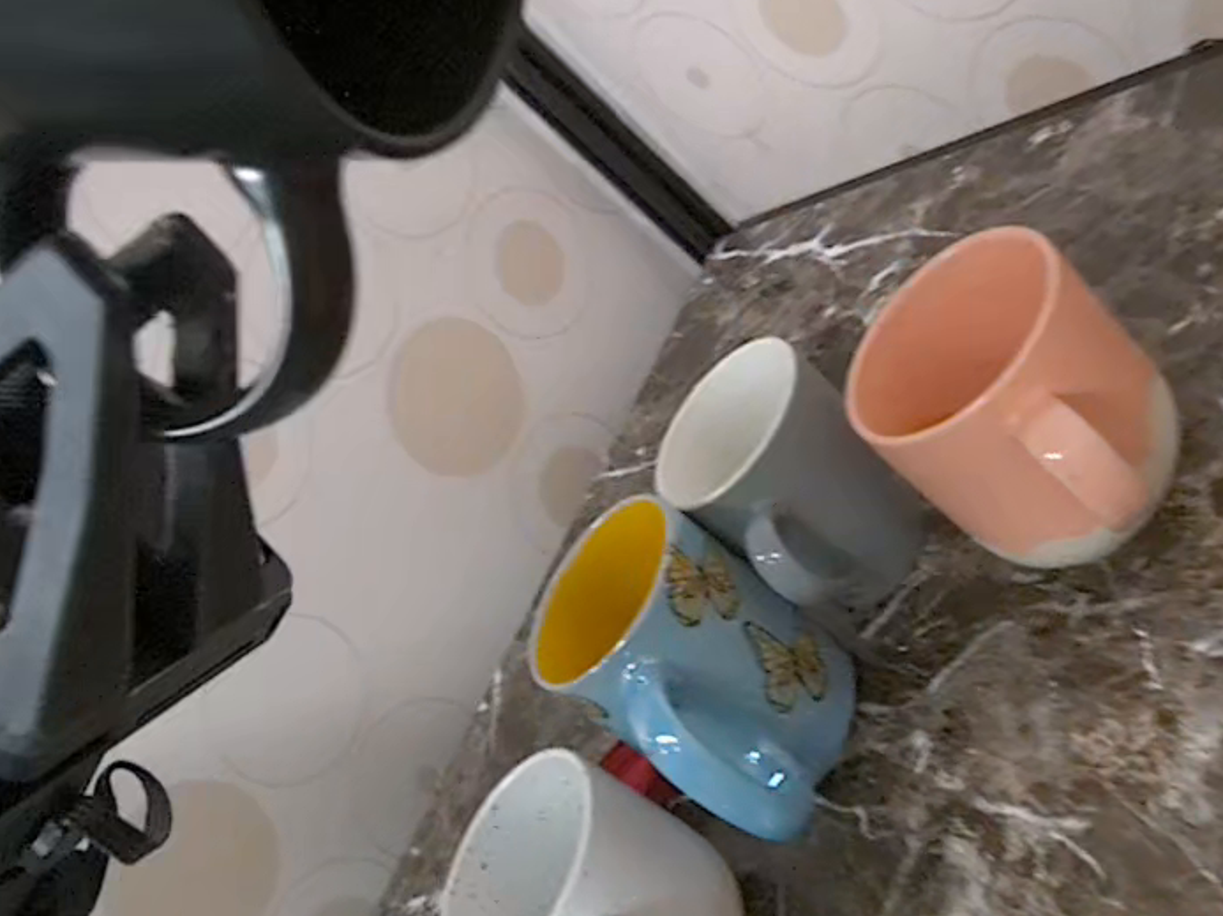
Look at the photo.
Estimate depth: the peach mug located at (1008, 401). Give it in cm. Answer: 38.1
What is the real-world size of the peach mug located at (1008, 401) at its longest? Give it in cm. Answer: 12.3
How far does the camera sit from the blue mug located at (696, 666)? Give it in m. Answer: 0.443
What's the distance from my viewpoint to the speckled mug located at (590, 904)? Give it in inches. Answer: 16.5
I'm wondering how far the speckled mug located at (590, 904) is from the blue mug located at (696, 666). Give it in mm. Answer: 88
